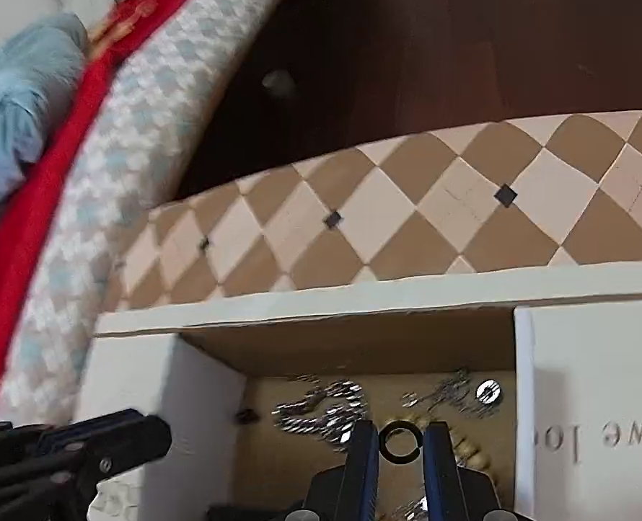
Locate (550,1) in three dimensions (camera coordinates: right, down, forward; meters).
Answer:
(0.660, -0.848, 1.091)

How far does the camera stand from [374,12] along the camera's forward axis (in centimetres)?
142.4

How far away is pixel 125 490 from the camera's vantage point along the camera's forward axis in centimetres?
28.2

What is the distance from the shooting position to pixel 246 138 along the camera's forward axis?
127.6cm

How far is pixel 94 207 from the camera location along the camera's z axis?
51.5 cm

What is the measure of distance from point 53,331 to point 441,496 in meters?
0.484

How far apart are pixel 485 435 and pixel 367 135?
0.935 m

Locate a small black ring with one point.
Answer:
(401, 426)

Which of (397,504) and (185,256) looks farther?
(185,256)

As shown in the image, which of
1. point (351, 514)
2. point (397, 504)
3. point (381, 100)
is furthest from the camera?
point (381, 100)

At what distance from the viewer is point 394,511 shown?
195 millimetres

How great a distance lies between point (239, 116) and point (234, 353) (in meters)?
1.259

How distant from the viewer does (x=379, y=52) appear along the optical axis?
1245mm

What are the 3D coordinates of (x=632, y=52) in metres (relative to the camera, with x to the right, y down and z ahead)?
(0.756, -0.578, 0.851)

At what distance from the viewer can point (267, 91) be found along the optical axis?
52.81 inches

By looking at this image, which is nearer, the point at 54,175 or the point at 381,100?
the point at 54,175

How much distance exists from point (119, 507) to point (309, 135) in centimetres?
101.6

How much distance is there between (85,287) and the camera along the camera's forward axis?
46.3 centimetres
